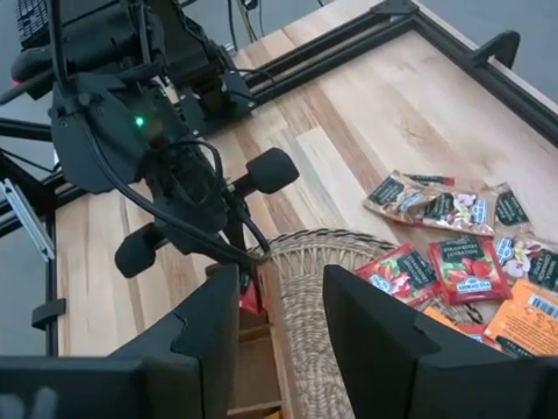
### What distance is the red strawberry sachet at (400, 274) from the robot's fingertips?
37.4 centimetres

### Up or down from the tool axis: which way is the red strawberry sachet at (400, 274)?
down

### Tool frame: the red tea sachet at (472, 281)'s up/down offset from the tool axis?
15.9 centimetres down

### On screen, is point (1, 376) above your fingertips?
no

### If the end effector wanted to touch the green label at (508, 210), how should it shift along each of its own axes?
29.8 centimetres right, 9.7 centimetres down, 31.8 centimetres forward

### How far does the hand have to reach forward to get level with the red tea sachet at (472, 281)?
26.1 centimetres

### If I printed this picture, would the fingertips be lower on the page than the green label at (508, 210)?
yes

